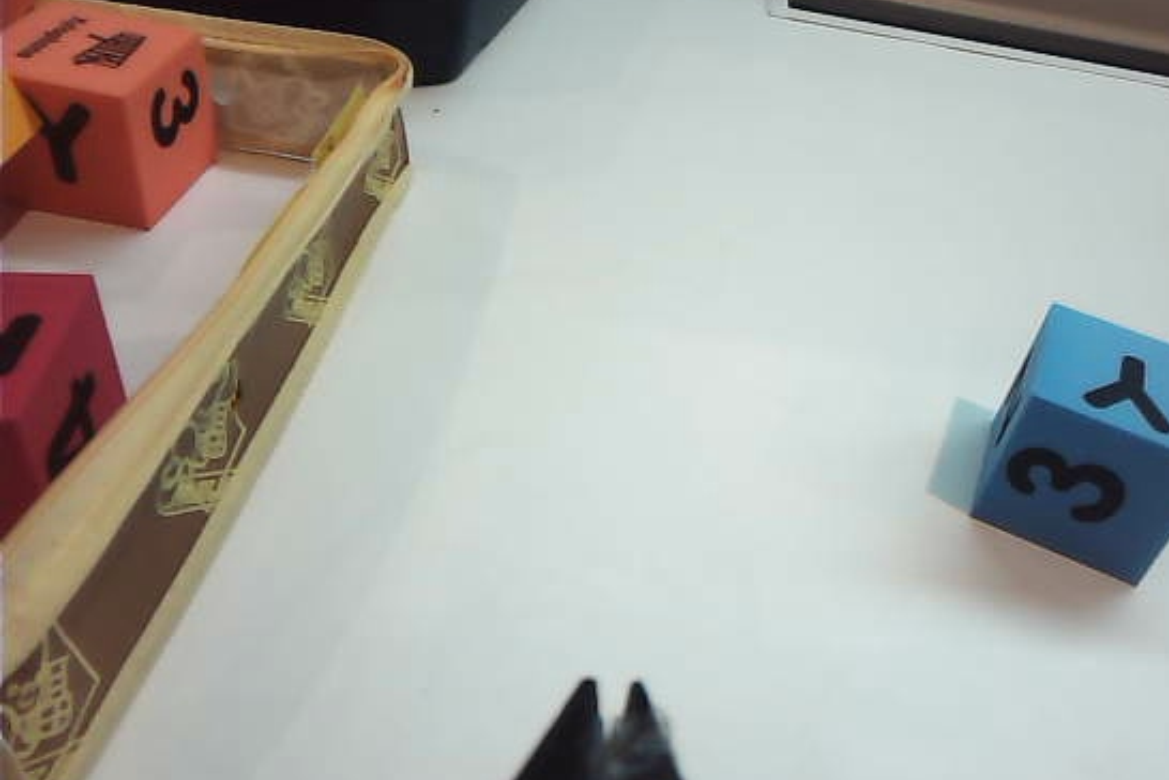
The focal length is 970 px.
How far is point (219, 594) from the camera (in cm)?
23.0
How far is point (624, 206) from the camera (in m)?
0.396
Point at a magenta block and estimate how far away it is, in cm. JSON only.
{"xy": [52, 384], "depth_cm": 20.8}
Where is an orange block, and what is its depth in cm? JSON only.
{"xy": [105, 114], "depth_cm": 30.1}
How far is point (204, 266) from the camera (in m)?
0.318
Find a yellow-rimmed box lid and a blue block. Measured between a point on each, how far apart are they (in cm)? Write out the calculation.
Yellow-rimmed box lid: at (213, 438), depth ≈ 23.6 cm
Blue block: at (1099, 442), depth ≈ 26.0 cm
Gap in the image plane ≈ 22.4 cm
Depth gap = 26.0 - 23.6 = 2.4 cm
Total distance = sqrt(gap in the image plane^2 + depth gap^2) = sqrt(22.4^2 + 2.4^2) = 22.5 cm
